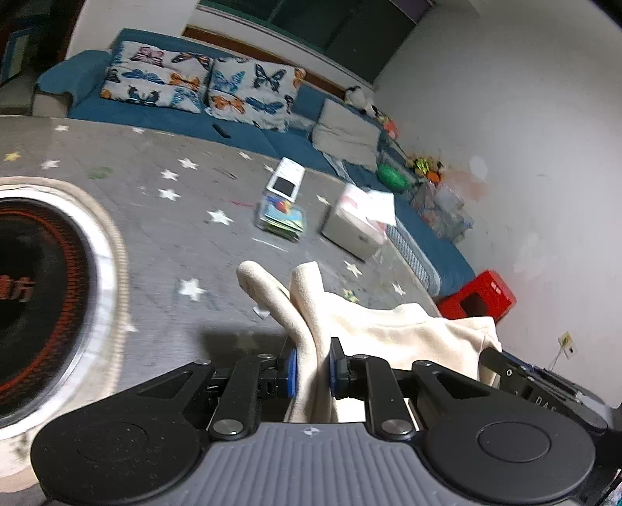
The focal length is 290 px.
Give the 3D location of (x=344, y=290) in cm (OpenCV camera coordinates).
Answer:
(4.0, 2.1, 36.9)

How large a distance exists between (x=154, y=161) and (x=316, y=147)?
1790 millimetres

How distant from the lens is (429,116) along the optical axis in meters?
2.191

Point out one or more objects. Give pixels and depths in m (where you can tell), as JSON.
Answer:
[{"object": "white tissue box", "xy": [355, 229], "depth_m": 0.416}, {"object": "cream-coloured fleece garment", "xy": [389, 330]}]

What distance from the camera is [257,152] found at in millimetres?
1385

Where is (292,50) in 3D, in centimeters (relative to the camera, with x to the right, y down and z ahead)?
(-17.4, -194.5, 196.7)

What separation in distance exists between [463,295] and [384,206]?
146.3 centimetres

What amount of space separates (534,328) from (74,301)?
7.149ft

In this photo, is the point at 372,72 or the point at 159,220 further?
the point at 372,72

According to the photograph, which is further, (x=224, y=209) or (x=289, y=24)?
(x=289, y=24)

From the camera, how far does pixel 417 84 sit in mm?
2264

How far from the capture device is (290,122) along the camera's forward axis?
1891 millimetres

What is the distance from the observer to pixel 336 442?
5.6 cm

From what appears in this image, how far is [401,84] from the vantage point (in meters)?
2.418

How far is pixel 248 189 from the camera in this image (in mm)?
416

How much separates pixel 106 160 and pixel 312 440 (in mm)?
405

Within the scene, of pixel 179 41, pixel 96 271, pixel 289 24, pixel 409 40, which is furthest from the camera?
pixel 409 40

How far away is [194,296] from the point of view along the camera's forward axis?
245mm
